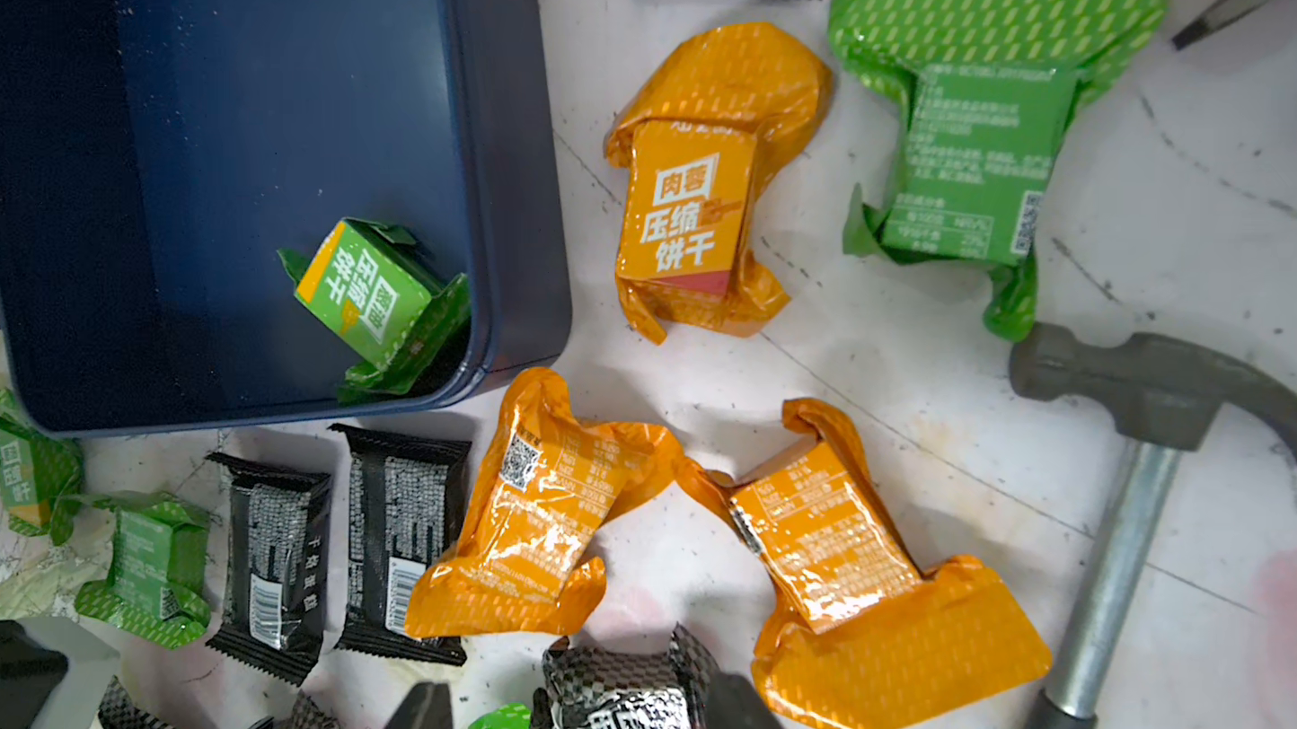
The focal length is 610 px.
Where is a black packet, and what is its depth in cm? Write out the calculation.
Pixel: (404, 475)
Edges: (396, 656), (400, 434)
Size in pixels = √((400 - 396)² + (656 - 434)²) = 222 px
Physical size ≈ 7.5 cm
Distance = focal length × physical size / size in pixels = 610 × 7.5 / 222 = 20.6 cm
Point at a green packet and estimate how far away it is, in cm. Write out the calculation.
Pixel: (997, 40)
Edges: (830, 37), (1063, 136)
Size in pixels = √((1063 - 830)² + (136 - 37)²) = 253 px
Physical size ≈ 5.8 cm
Distance = focal length × physical size / size in pixels = 610 × 5.8 / 253 = 14.0 cm
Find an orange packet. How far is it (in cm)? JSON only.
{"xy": [727, 112], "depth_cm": 16.2}
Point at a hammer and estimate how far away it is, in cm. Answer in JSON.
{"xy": [1159, 382], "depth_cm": 13.5}
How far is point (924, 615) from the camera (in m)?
0.159
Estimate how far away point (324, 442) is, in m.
0.238
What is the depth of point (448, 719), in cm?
9.5
